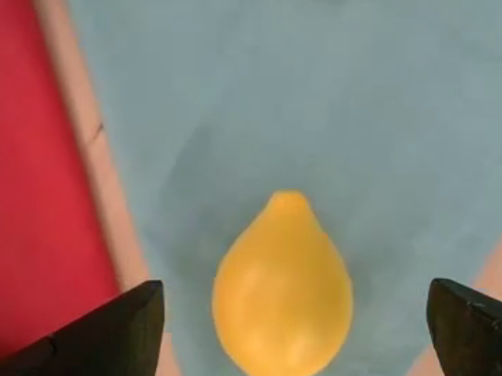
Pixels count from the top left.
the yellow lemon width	1.8 in
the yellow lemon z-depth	5.1 in
